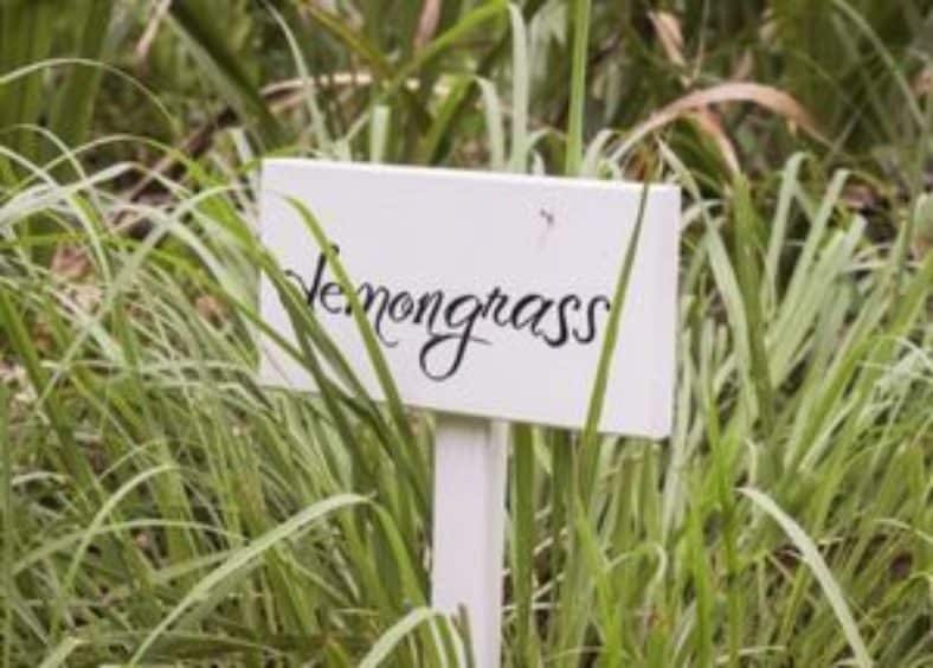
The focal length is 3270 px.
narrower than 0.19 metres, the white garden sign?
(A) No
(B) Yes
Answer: A
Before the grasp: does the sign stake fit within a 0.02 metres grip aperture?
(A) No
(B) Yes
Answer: A
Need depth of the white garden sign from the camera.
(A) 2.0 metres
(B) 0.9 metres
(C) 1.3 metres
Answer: A
